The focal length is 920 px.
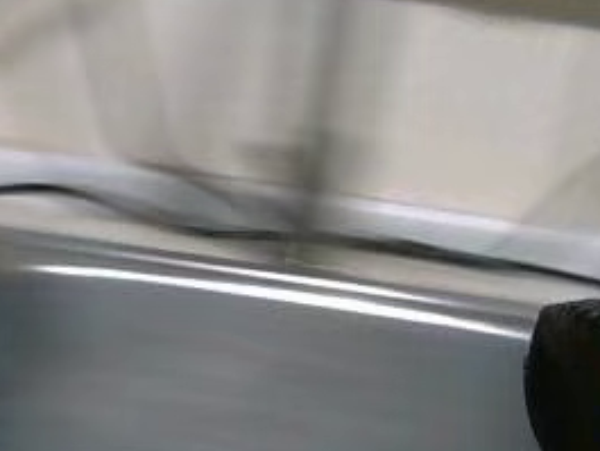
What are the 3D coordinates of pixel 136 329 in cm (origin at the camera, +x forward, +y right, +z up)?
(53.2, -9.7, -6.1)

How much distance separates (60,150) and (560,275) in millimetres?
349

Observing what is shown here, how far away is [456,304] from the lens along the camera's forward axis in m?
0.56

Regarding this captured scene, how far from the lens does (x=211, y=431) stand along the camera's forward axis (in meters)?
0.56

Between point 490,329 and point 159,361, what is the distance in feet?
0.64

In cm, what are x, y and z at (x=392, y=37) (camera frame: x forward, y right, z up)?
(60.3, 5.7, 12.1)

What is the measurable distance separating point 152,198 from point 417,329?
0.636 feet

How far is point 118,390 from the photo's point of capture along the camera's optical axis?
21.25 inches

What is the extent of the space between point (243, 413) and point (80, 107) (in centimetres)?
22.8

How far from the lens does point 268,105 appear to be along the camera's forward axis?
0.61 metres

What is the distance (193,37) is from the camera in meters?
0.59

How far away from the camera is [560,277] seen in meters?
0.64

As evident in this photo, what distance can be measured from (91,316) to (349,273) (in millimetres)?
169

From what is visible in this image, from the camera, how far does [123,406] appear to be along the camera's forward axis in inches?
21.38

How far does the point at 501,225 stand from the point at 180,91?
23.7cm

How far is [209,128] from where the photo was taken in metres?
0.61

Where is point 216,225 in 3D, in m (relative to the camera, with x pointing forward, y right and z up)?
(0.609, -0.057, 0.000)

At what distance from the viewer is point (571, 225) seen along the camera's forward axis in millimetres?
655
